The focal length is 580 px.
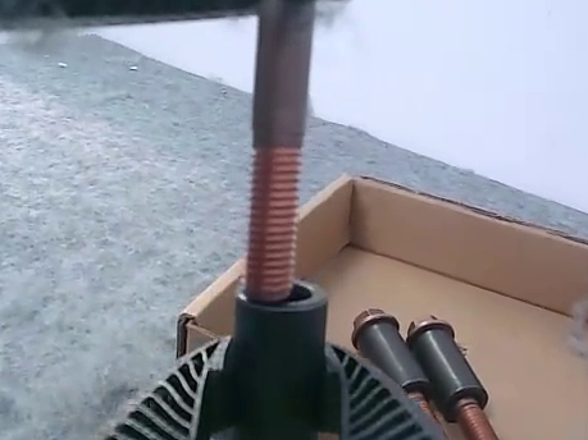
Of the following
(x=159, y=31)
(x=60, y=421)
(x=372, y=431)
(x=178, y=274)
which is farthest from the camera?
(x=159, y=31)

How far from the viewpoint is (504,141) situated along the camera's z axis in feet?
1.537

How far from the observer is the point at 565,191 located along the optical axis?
1.488ft

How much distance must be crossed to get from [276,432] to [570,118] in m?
0.403

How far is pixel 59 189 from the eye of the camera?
1.169 ft

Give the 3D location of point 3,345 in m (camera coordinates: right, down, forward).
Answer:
(-0.115, 0.050, 0.232)

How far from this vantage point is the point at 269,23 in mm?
98

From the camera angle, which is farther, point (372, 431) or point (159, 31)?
point (159, 31)

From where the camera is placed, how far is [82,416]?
204 millimetres

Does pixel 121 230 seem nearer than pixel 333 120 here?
Yes

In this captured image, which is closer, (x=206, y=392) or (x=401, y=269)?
(x=206, y=392)

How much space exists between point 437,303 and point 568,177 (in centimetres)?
22.0

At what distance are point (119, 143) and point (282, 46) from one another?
35.9cm

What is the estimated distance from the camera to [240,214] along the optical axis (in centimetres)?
35.9

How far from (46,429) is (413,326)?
0.147 metres

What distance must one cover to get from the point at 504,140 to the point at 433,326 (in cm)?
27.3

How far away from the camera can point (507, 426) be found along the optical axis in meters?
0.229

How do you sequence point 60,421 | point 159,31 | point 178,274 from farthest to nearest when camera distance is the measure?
point 159,31 → point 178,274 → point 60,421

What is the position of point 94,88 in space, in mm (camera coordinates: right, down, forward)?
(-181, -119, 536)

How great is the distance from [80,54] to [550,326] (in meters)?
0.544

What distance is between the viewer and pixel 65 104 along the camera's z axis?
49.1 cm

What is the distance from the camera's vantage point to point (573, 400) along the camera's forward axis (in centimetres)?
24.6

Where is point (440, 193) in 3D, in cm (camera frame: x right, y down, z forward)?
(11.3, -2.0, 44.5)
